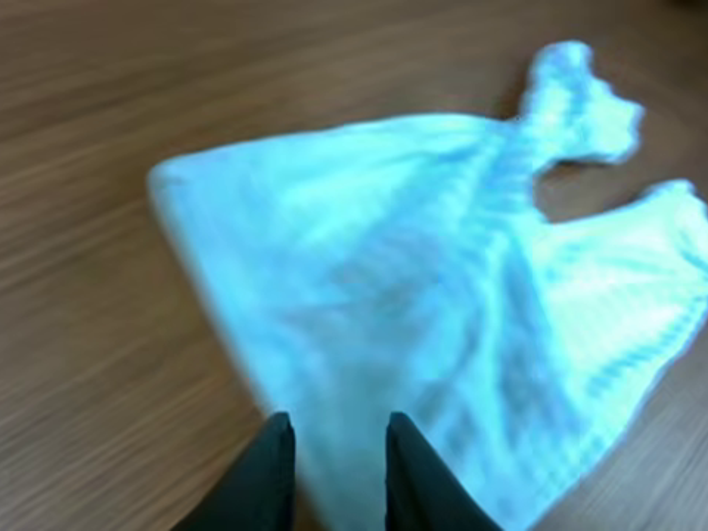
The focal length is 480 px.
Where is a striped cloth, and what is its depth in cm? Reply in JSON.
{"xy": [404, 295], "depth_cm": 21.1}
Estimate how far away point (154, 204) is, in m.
0.19
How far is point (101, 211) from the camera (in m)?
0.18
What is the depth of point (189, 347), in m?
0.17
